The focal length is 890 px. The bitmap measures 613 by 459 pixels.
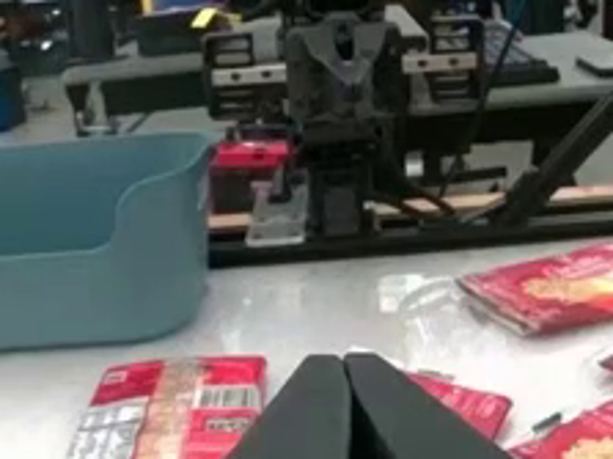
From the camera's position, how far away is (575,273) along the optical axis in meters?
0.63

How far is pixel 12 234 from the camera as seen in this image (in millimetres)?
749

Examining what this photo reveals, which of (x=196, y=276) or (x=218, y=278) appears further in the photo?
(x=218, y=278)

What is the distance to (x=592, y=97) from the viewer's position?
1.06 metres

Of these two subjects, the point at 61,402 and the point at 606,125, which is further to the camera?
the point at 606,125

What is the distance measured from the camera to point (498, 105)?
107.9 cm

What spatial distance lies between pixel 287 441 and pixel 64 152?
0.69 meters

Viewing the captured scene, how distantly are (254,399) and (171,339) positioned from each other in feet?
0.48

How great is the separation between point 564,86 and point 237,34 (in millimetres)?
614

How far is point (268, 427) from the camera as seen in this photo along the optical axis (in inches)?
3.24

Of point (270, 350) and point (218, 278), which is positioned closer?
point (270, 350)

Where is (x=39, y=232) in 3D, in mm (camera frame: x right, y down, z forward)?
(-227, 2, 749)

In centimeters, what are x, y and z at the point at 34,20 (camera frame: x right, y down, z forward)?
(-154.4, -118.1, 500.4)

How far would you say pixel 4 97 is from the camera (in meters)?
4.86

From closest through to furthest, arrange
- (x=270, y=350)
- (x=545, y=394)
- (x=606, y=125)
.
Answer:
(x=545, y=394) → (x=270, y=350) → (x=606, y=125)

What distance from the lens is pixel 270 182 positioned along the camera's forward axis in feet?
2.92

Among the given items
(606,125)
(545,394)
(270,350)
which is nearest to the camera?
(545,394)

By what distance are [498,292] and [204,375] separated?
0.21 metres

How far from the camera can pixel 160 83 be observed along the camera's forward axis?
108.2 centimetres

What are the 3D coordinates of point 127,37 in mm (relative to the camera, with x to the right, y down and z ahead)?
(-247, -264, 1221)

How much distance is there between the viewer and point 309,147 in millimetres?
743

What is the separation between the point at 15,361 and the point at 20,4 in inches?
187.02

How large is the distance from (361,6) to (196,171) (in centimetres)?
15.7
